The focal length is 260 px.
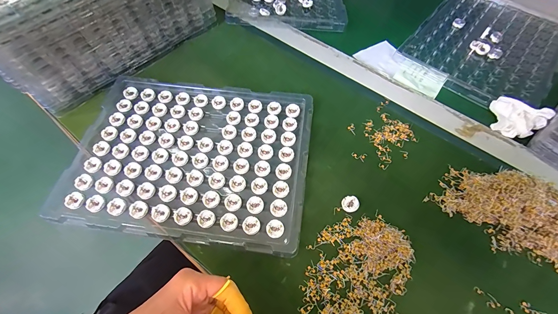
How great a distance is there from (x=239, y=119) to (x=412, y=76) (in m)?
0.34

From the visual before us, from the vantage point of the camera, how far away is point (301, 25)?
54.6 centimetres

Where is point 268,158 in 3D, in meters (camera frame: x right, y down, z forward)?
(-0.017, 0.002, 0.393)

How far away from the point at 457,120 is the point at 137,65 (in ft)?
1.88

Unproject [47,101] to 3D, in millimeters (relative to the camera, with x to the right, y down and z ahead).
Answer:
(-372, -90, 417)

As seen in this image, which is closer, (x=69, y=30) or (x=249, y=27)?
(x=69, y=30)

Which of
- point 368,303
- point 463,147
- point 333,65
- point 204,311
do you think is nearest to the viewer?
point 204,311

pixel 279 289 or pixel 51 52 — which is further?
pixel 51 52

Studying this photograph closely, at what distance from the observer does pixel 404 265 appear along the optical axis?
1.061 feet

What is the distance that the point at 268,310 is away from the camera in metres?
0.31

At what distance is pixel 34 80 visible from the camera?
391 mm

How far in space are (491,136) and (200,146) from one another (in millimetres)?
462

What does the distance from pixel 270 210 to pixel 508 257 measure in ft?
1.01

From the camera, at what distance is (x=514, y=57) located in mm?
519

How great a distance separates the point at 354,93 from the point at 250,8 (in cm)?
30.6

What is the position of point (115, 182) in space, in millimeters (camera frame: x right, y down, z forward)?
(-237, 36, 375)

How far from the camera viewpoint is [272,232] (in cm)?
34.1

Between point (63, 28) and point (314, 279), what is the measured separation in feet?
1.57

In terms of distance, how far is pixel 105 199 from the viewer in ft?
1.20

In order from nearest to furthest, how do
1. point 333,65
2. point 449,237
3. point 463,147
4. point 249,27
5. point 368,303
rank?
1. point 368,303
2. point 449,237
3. point 463,147
4. point 333,65
5. point 249,27

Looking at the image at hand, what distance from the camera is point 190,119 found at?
426 mm

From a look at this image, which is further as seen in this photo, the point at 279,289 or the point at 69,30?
the point at 69,30

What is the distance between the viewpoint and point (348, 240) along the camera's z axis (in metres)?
0.34
